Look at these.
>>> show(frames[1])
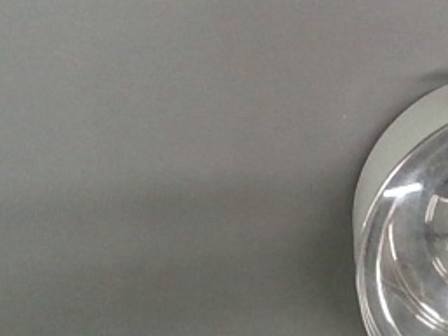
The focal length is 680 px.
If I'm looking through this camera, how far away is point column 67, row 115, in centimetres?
60.5
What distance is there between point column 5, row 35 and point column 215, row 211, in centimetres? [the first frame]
22.7
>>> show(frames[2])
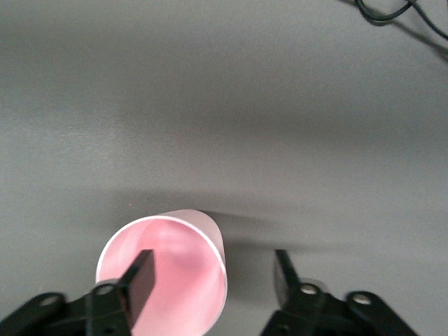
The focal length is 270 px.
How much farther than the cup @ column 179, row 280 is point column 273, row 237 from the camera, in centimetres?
3.7
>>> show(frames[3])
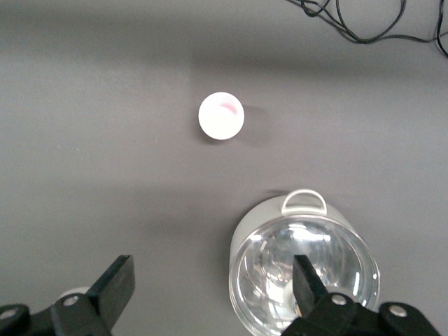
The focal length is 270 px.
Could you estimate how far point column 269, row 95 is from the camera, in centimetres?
52.6
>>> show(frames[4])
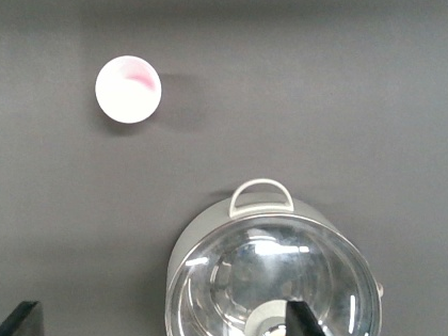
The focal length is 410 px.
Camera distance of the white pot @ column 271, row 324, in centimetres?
41.9
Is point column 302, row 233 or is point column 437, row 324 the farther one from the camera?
point column 437, row 324
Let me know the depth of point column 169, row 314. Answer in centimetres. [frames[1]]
63.7
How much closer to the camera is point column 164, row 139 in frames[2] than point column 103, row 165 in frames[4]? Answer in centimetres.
32.4
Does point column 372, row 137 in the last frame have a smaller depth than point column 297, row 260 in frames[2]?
No
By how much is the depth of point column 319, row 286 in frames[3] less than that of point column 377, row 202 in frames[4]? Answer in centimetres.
48.5
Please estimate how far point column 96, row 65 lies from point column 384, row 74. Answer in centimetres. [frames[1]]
24.0
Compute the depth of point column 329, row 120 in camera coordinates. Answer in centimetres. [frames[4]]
58.4
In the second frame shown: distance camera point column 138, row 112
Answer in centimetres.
24.1
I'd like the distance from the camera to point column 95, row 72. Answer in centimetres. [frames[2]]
24.3
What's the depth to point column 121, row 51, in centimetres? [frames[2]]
24.2
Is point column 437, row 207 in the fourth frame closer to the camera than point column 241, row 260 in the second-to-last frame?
No
